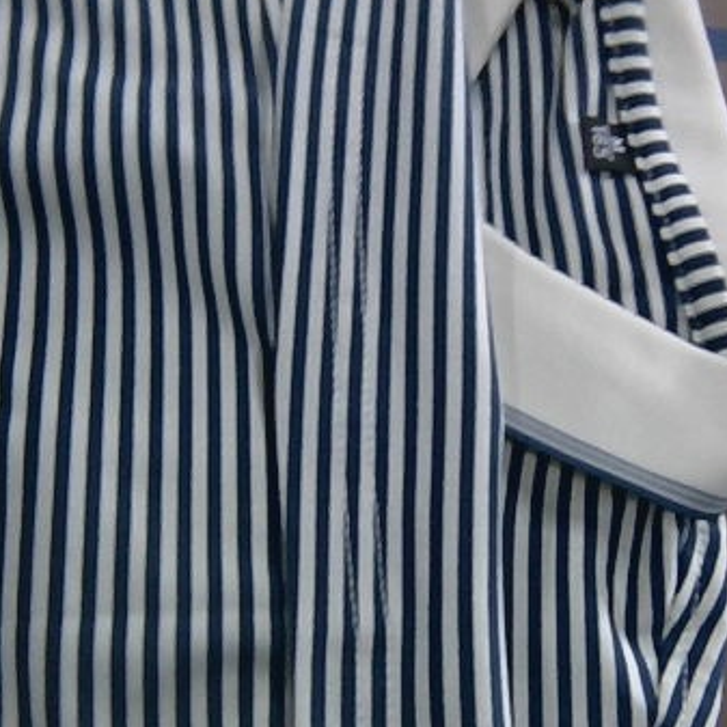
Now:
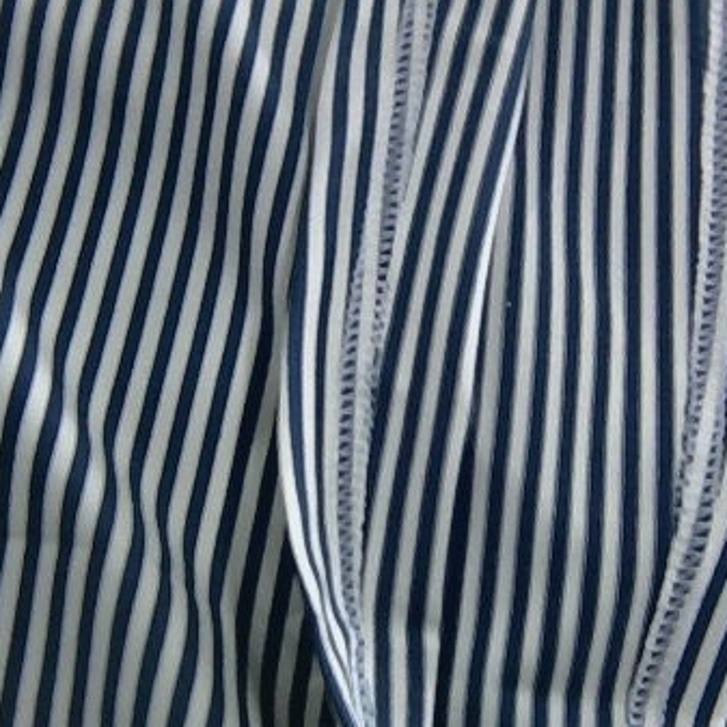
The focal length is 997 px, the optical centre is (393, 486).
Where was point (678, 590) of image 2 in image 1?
moved
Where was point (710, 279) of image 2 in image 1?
moved
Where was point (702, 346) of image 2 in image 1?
moved
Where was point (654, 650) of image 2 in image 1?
moved
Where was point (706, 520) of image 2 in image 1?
moved
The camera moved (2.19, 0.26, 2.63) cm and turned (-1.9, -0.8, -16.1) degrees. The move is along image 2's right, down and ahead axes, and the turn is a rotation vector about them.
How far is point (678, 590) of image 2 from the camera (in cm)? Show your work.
Same point in image 1: it moved, so can't triangulate
Depth by eye ≈ 18.6 cm
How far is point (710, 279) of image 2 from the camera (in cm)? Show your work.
Same point in image 1: it moved, so can't triangulate
Depth by eye ≈ 20.0 cm
